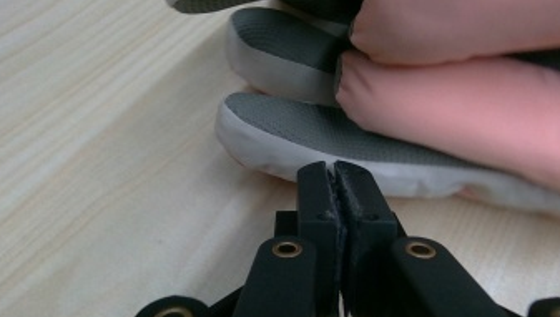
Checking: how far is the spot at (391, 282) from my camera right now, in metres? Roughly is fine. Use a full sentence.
Looking through the camera, the spot at (391, 282) is about 0.07 metres away.

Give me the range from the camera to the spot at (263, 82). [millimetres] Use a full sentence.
The z-distance from the camera to the spot at (263, 82) is 133 millimetres.

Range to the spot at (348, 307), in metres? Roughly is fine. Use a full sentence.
Seen from the camera, the spot at (348, 307) lies at a depth of 0.08 metres.

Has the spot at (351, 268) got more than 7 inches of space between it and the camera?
no

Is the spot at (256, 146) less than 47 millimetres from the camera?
no

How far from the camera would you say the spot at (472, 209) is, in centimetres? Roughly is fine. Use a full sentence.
The estimated depth of the spot at (472, 209) from the camera is 13 centimetres.

